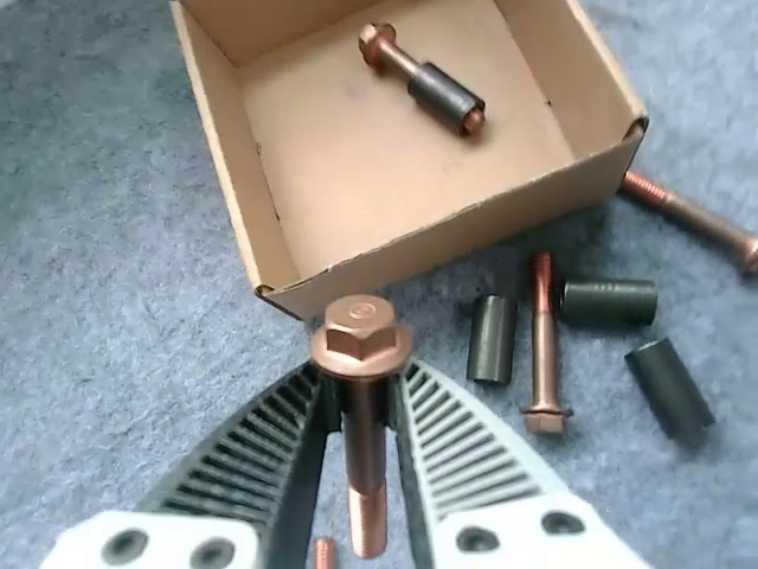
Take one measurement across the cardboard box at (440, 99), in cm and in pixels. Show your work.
Actual size ≈ 15.4 cm
Edge pixels: (215, 167), (607, 49)
Apparent size = sqrt((607 - 215)^2 + (167 - 49)^2) = 409 px
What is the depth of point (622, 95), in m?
0.187
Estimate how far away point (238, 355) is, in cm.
25.0
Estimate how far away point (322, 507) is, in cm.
22.4
